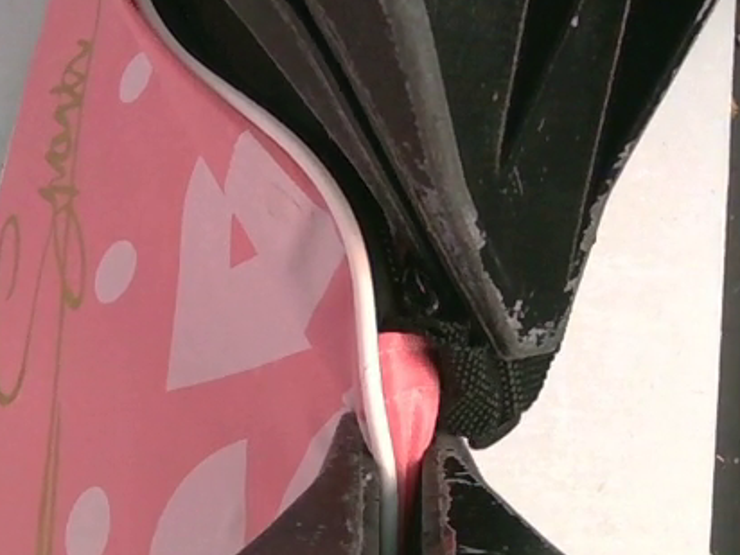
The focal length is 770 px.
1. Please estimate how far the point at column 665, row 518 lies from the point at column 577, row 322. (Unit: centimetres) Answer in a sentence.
My estimate is 9.0cm.
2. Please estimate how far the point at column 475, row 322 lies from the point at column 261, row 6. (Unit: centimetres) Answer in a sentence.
My estimate is 5.6cm.
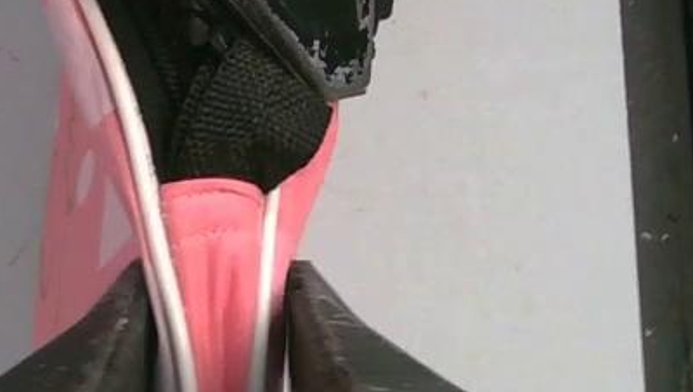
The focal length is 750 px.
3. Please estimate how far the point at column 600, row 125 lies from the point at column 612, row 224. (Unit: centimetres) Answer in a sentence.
My estimate is 4.4cm.
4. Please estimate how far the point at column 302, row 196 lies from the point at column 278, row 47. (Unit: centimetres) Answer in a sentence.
My estimate is 2.6cm.
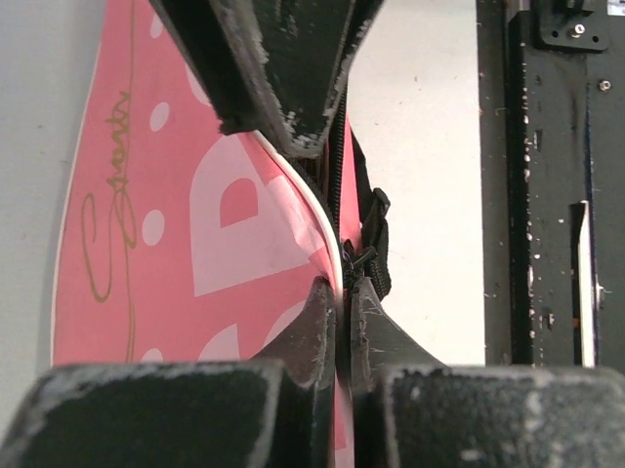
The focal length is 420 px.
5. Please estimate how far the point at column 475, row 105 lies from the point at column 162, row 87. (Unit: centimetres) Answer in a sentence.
My estimate is 24.2cm.
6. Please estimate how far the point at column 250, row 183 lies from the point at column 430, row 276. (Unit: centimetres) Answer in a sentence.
My estimate is 19.4cm.
